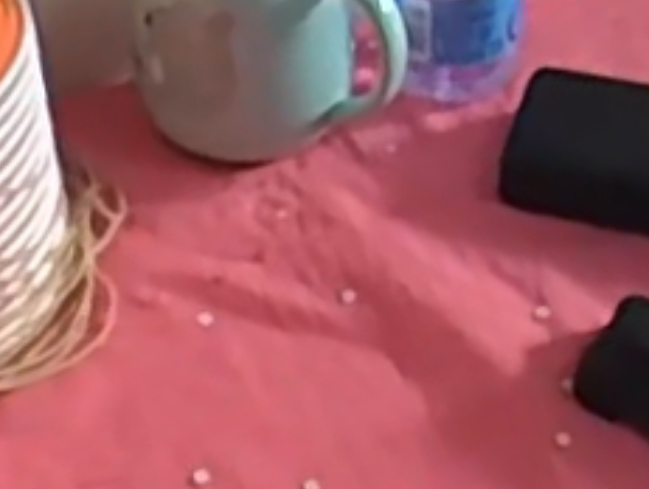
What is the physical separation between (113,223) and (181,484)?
13.5cm

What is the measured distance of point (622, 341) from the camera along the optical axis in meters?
0.621

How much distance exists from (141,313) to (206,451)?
0.243 feet

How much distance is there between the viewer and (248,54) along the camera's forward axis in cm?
67.6

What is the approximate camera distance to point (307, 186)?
697 mm

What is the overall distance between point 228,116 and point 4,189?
0.123 metres

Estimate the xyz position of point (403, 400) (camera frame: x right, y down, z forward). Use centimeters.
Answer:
(2.9, 5.6, 61.3)

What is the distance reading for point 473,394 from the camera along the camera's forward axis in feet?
2.002

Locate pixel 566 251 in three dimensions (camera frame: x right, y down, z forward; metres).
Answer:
(0.096, 0.003, 0.667)

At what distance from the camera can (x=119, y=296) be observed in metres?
0.656

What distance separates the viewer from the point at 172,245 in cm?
67.2

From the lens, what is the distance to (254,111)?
0.695 m

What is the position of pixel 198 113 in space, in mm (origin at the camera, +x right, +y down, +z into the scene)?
(-53, -54, 699)

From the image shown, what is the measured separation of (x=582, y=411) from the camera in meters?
0.603

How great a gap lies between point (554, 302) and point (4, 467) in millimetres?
213

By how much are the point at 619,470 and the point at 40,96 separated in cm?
25.2

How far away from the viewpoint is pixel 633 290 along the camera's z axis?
25.39 inches

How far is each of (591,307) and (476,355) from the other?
5.1 cm
